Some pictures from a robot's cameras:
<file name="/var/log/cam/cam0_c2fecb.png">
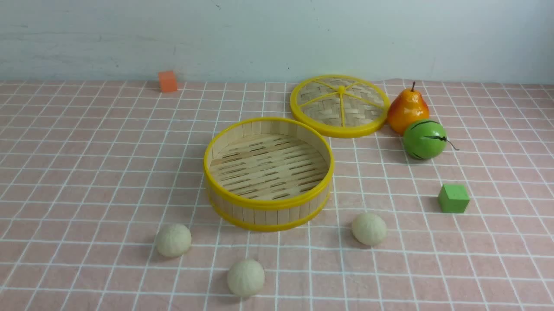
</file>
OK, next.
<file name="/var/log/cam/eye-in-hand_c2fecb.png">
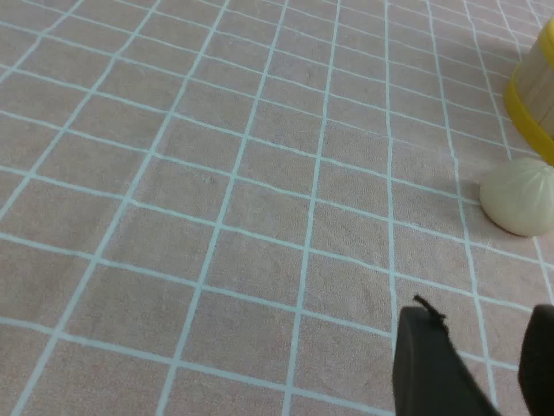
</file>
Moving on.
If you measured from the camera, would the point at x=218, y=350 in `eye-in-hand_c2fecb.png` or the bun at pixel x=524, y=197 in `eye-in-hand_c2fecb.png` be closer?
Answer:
It looks like the point at x=218, y=350 in `eye-in-hand_c2fecb.png` is nearer.
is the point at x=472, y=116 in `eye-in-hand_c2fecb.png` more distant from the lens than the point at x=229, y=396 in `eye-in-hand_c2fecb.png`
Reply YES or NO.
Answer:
YES
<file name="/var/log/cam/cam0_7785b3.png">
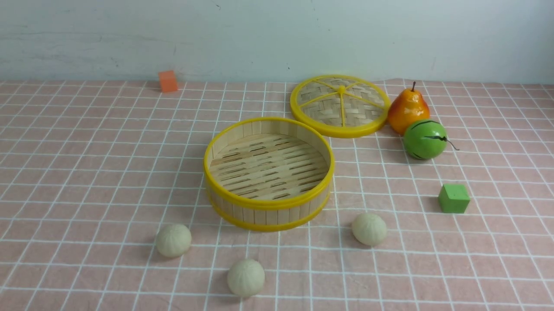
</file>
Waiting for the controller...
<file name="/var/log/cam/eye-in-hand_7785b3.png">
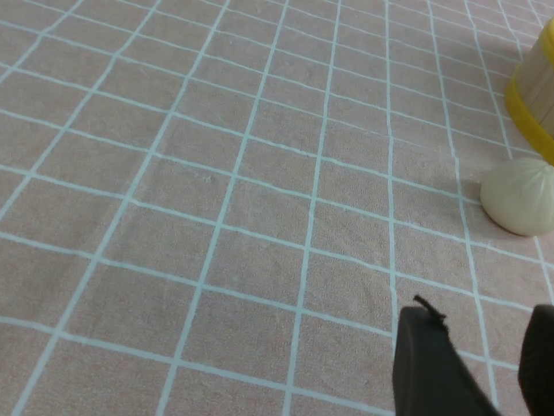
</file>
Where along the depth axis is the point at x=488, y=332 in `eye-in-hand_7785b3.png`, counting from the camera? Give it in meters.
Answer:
0.273 m or so.
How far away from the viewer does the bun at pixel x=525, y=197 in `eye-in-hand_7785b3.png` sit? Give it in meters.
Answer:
0.310 m, roughly.
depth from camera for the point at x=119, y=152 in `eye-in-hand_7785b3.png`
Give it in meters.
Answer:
The depth is 0.288 m.
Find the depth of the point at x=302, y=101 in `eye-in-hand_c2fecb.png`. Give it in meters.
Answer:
It's 0.382 m away.
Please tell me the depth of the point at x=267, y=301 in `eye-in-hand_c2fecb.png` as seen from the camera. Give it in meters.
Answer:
The point at x=267, y=301 in `eye-in-hand_c2fecb.png` sits about 0.247 m away.
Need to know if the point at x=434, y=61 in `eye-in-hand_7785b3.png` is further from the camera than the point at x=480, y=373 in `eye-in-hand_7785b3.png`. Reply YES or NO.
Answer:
YES
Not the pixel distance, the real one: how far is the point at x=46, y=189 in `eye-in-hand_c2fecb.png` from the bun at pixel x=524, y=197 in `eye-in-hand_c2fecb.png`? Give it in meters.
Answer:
Roughly 0.265 m in a straight line.
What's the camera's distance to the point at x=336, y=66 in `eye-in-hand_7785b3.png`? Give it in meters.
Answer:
Roughly 0.435 m.
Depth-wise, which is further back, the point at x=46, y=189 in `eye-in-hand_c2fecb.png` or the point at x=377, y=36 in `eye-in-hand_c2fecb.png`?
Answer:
The point at x=377, y=36 in `eye-in-hand_c2fecb.png`.
